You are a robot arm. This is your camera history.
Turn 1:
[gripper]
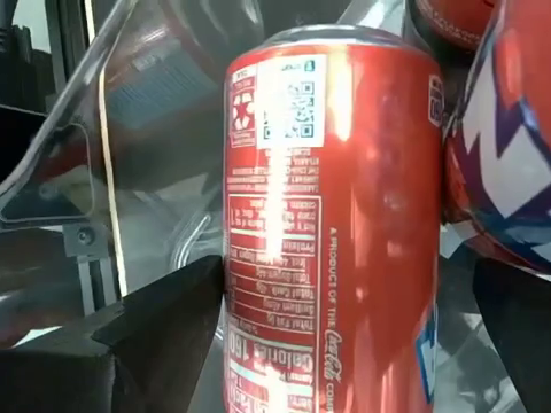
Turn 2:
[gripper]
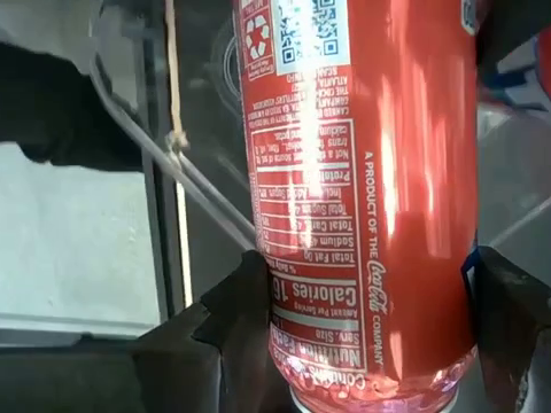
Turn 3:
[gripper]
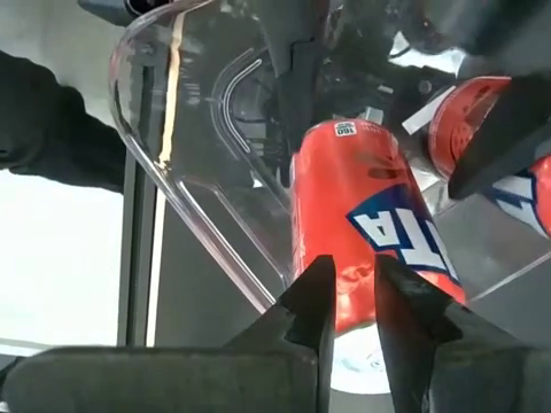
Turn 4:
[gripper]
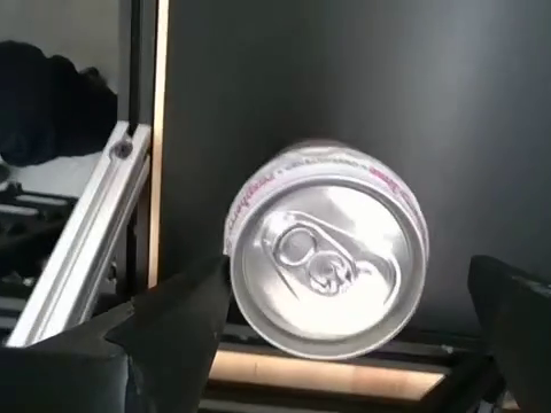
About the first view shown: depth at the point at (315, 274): 0.082 m
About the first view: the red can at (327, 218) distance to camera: 0.081 m
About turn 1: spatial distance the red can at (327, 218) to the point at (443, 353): 0.067 m
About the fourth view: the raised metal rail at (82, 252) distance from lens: 0.200 m
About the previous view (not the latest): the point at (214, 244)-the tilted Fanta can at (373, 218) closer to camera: the tilted Fanta can at (373, 218)
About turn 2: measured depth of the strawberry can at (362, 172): 0.073 m
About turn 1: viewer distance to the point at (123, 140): 0.139 m
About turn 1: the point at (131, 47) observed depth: 0.136 m
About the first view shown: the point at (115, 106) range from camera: 0.139 m
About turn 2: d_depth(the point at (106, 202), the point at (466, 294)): 1.023 m
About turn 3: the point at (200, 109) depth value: 0.229 m
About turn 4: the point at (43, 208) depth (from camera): 0.355 m
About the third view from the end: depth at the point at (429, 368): 0.076 m
